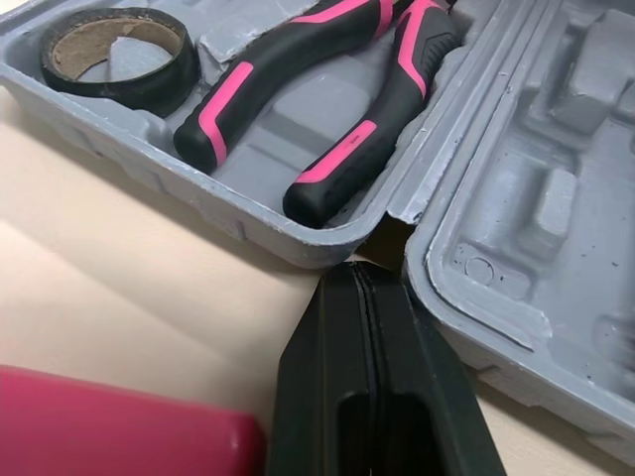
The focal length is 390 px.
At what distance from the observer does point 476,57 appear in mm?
118

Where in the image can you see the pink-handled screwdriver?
(119, 425)

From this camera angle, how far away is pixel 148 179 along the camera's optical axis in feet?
0.338

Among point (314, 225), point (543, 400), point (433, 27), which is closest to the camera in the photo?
point (543, 400)

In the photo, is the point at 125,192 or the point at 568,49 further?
the point at 568,49

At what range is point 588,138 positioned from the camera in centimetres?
12.4

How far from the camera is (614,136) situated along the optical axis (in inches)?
5.01

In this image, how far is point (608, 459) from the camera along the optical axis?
0.269 ft

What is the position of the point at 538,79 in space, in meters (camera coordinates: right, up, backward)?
(0.068, 0.049, -0.121)

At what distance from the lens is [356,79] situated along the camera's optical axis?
129mm

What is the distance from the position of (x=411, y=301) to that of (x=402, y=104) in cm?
5.7

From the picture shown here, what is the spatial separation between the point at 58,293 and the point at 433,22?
0.447 ft

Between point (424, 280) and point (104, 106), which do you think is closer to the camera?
point (424, 280)

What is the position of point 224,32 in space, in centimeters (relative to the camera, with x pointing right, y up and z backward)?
(-3.0, 6.4, -12.0)

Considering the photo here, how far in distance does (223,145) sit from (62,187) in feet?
0.155

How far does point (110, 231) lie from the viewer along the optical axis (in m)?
0.103

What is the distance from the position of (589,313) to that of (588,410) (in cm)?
3.6

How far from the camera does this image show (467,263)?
3.92 inches
